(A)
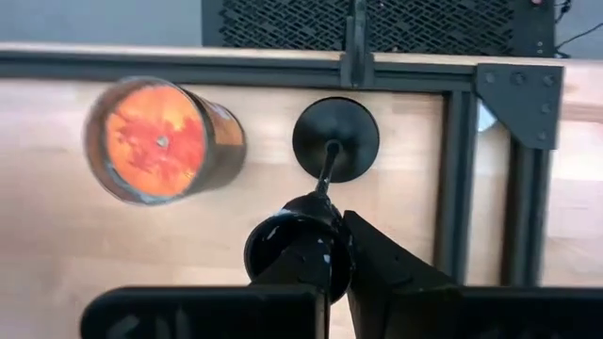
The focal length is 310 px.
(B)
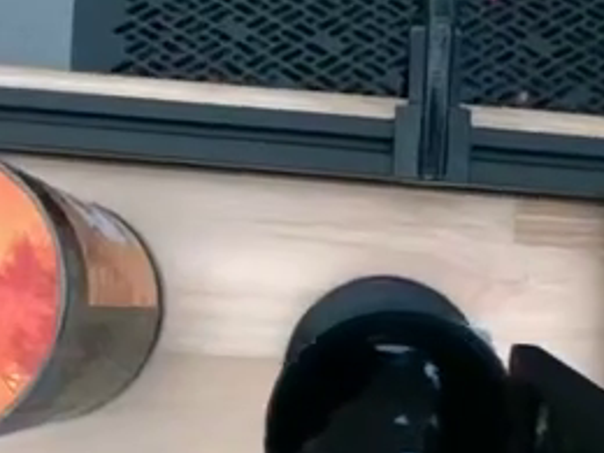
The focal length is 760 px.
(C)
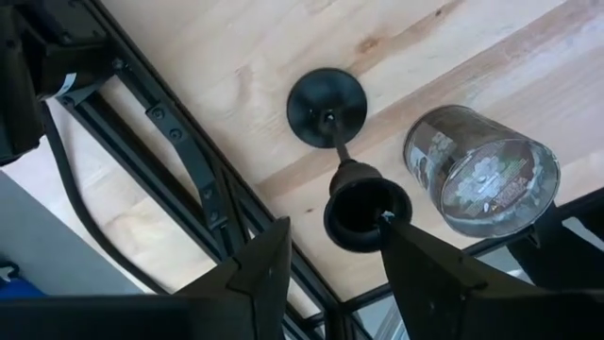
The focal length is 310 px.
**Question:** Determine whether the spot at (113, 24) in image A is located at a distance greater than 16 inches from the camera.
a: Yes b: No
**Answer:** a: Yes

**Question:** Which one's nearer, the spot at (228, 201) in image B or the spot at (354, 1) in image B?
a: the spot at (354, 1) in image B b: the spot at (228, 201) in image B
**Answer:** b: the spot at (228, 201) in image B

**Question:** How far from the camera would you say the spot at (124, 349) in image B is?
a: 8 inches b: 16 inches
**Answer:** a: 8 inches

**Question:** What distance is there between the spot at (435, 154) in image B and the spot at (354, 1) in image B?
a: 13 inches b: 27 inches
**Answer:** a: 13 inches

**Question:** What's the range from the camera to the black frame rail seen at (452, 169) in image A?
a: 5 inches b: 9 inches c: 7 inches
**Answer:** b: 9 inches

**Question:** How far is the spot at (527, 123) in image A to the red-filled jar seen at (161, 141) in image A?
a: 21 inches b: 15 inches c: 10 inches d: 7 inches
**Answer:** c: 10 inches

